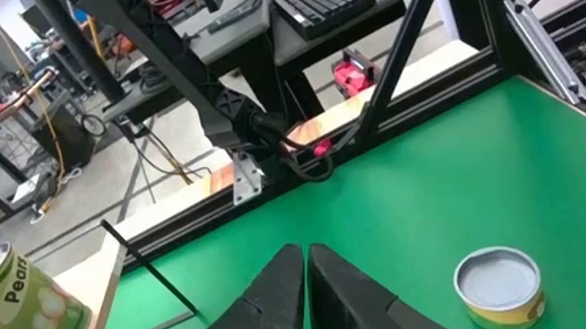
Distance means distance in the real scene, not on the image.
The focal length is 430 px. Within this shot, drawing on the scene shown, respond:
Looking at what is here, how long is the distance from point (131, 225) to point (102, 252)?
35.0 cm

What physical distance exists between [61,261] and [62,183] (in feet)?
4.709

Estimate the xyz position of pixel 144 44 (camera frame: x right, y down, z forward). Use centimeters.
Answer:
(-17.1, -13.8, 48.5)

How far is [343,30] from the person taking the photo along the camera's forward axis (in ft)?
2.970

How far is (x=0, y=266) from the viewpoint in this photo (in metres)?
0.312

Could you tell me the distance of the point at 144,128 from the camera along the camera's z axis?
1.101m

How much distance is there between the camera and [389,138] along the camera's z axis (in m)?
0.619

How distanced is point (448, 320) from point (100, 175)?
361.4 centimetres

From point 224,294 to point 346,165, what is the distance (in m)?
0.249

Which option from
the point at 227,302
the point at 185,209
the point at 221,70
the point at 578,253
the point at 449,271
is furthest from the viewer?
the point at 221,70

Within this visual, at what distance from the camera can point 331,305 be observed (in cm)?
7.8

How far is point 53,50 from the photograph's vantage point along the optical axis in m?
4.038

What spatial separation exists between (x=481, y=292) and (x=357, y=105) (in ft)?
1.405

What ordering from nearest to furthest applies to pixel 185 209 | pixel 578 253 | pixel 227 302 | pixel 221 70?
1. pixel 578 253
2. pixel 227 302
3. pixel 185 209
4. pixel 221 70

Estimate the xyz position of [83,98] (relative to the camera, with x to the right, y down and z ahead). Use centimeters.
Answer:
(-216.9, -68.8, 431.1)

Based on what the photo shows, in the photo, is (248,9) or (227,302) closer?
(227,302)

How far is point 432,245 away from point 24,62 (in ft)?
14.788

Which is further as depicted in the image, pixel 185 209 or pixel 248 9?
pixel 248 9

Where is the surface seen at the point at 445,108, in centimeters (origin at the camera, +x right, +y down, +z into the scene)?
(20.9, -7.6, 60.6)

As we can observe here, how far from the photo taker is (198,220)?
2.224 ft

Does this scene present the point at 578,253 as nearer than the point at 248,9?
Yes

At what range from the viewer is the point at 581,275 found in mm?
352

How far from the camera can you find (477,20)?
2.055 ft
